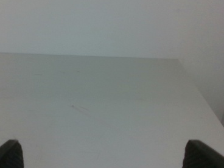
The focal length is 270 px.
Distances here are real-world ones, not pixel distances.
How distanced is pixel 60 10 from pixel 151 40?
0.222 metres

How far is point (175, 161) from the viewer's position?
0.368 m

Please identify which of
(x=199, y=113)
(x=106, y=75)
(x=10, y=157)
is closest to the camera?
(x=10, y=157)

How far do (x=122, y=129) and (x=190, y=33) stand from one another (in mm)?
348

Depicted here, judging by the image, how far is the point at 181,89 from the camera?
55.8 centimetres

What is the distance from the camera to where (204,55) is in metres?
0.689

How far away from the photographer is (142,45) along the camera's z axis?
2.177 ft

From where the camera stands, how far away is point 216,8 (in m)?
0.638

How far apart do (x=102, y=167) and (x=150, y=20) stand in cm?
39.8

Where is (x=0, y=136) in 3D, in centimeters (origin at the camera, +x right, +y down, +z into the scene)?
(-15.6, 7.4, 37.5)

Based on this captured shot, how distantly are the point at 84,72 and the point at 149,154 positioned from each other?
266 millimetres

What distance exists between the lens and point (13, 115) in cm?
42.1

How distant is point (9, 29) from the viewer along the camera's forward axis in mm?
618

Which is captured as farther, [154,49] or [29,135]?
[154,49]

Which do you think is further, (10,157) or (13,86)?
(13,86)

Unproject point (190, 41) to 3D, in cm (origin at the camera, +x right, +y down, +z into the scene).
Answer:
(18.4, -10.1, 66.9)

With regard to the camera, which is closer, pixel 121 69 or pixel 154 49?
pixel 121 69

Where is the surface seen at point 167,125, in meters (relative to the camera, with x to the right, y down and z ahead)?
(0.087, 0.065, 0.439)

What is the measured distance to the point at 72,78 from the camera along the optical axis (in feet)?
1.815

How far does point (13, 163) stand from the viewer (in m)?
0.103

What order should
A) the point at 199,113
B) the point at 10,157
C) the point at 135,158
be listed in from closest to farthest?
the point at 10,157, the point at 135,158, the point at 199,113

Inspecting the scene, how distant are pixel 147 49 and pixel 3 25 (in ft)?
1.113

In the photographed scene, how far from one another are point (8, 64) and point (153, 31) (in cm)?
33.5
